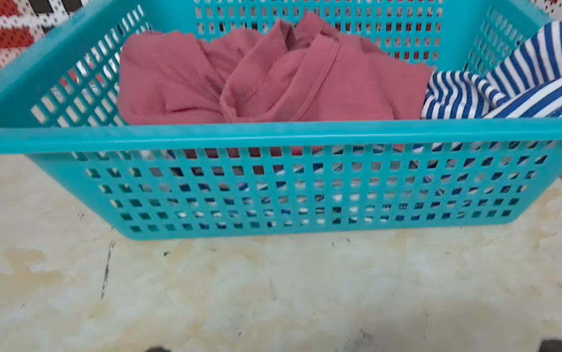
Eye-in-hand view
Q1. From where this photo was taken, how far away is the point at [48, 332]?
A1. about 0.245 meters

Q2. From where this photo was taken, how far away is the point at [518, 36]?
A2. about 0.280 meters

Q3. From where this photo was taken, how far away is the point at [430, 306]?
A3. about 0.223 meters

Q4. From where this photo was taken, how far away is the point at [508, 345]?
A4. about 0.200 meters

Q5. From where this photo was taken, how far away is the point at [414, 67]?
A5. about 0.308 meters

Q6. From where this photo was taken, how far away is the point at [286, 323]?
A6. about 0.228 meters

